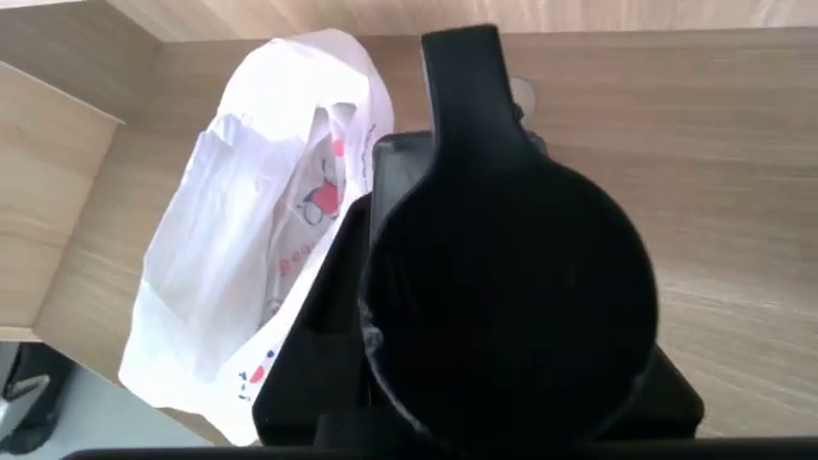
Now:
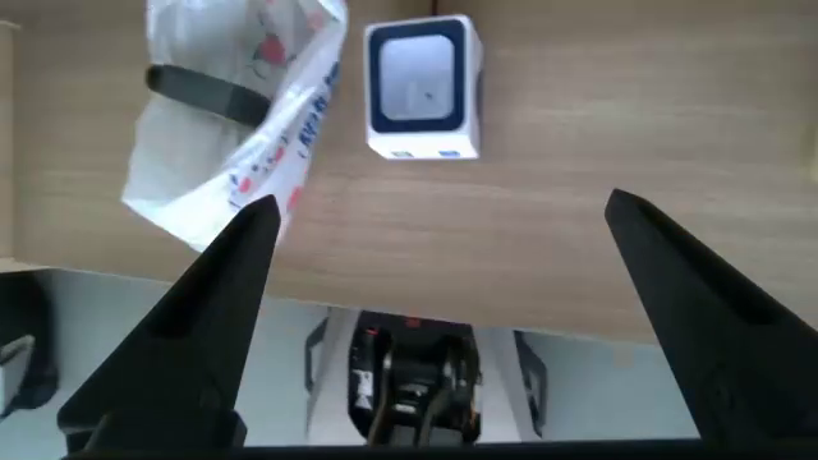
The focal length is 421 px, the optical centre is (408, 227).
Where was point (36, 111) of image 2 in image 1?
[107, 195]
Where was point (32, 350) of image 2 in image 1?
[42, 393]
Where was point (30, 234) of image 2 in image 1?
[52, 309]
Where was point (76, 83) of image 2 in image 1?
[147, 179]
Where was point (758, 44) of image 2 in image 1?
out of view
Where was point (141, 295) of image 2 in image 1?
hidden
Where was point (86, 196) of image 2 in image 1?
[113, 288]
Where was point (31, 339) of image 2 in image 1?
[46, 380]
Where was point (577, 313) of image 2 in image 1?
out of view
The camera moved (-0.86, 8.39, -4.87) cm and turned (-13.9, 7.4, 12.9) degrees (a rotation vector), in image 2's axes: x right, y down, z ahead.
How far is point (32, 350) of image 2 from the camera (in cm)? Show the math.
In image 1: (42, 393)
Lens distortion: small
With the camera's turn undone = (42, 393) rotated by (13.9, -7.4, -12.9) degrees = (14, 380)
Shift in y = 380 - 350 = 30 px
Pixels from centre = 380 - 227 = 153 px
Depth = (focal length × move down - pixels from centre × move ahead) / shift = (421 × 8.39 - 153 × (-4.87)) / 30 = (3532.19 - (-745.11)) / 30 = 4277.3 / 30 = 142.6 cm
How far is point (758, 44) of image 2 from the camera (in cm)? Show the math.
In image 1: out of view, so can't triangulate
Depth by eye ≈ 33.3 cm
